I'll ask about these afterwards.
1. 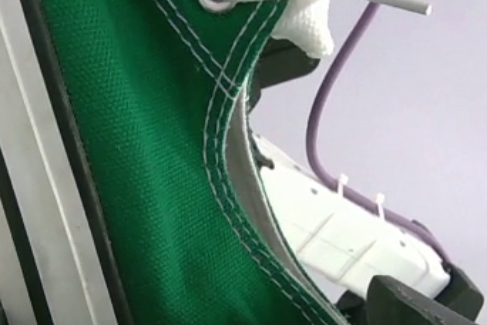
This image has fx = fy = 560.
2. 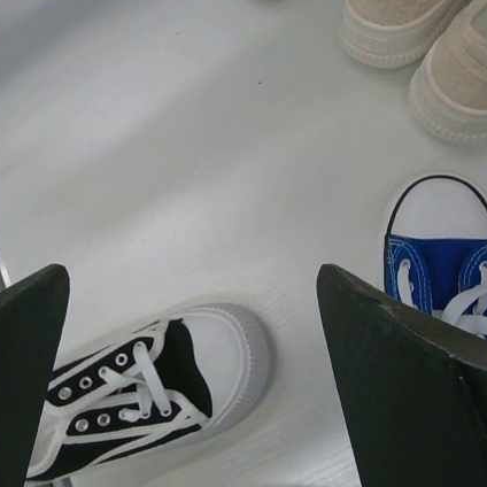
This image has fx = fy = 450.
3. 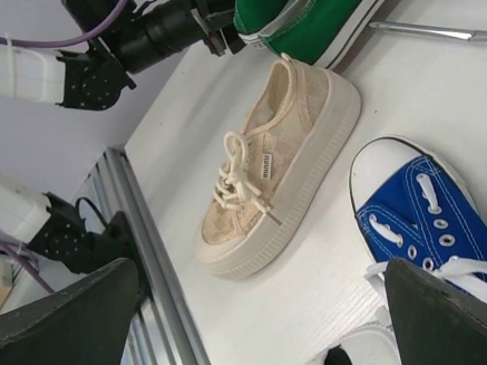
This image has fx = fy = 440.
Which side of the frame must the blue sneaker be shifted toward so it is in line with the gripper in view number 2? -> Left.
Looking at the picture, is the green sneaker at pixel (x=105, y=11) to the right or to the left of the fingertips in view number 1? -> Left.
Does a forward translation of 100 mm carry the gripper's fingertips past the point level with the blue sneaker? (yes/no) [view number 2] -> Yes.
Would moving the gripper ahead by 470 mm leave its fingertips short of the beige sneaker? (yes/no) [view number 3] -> No.
